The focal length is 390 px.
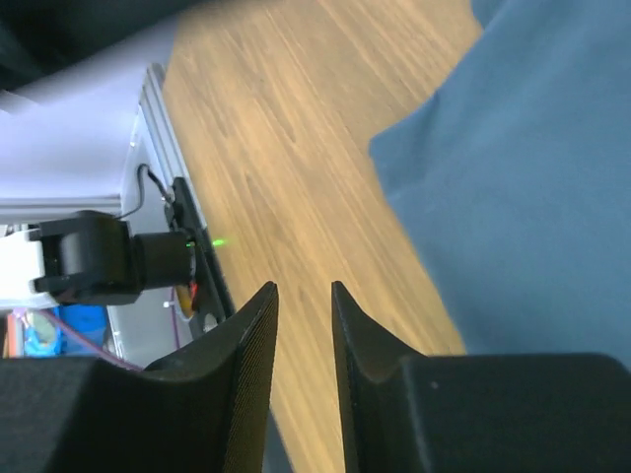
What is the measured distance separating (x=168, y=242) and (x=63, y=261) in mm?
97

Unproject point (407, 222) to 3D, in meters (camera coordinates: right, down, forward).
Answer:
(0.050, -0.010, 0.218)

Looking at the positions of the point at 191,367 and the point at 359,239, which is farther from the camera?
the point at 359,239

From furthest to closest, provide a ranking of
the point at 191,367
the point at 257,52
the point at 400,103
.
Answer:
the point at 257,52 > the point at 400,103 > the point at 191,367

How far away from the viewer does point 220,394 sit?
0.066 metres

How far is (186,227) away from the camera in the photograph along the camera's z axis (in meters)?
0.441

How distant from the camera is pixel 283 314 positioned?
32.4 centimetres

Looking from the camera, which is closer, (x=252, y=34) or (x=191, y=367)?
(x=191, y=367)

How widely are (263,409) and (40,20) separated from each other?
0.131m

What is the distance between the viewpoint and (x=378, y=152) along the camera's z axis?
0.757 ft

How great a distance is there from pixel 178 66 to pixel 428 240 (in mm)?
388

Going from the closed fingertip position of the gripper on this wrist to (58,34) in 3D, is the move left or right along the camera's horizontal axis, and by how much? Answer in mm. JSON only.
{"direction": "left", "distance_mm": 74}

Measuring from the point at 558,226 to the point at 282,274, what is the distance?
0.209 meters

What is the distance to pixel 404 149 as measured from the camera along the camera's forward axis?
0.706ft

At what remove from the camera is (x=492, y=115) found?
0.578 ft

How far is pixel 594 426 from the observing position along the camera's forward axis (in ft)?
0.098

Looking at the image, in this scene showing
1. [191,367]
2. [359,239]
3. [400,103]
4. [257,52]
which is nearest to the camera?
[191,367]

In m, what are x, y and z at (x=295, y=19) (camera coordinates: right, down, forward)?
(-0.016, -0.160, 0.280)

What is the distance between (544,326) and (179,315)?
0.441m

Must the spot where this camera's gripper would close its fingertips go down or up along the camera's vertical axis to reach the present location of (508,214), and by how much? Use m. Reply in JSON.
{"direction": "up", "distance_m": 0.030}

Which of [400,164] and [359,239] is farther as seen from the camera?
[359,239]

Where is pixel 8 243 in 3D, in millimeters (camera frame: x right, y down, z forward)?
(-267, 4, 333)

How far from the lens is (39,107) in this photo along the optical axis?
20.34 inches

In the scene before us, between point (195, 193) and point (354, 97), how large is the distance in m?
0.258

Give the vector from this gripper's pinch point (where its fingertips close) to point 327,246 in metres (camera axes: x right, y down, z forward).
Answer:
(0.012, -0.014, 0.124)

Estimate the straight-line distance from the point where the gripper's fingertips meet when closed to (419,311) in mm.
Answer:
94

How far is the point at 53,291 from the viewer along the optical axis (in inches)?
13.35
